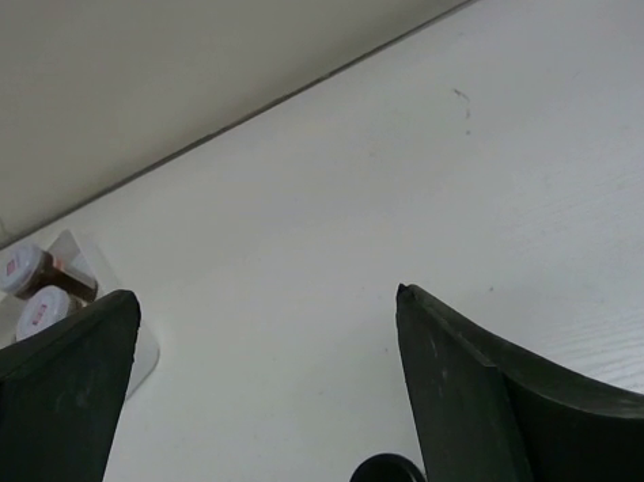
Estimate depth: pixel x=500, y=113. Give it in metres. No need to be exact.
~0.46 metres
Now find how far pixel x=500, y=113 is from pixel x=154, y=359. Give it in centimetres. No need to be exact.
~39 centimetres
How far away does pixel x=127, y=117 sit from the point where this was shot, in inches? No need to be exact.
~26 inches
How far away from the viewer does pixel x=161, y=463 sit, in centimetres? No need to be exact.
~45 centimetres
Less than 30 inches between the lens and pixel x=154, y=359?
yes
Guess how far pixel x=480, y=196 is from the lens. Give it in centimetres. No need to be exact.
~43 centimetres
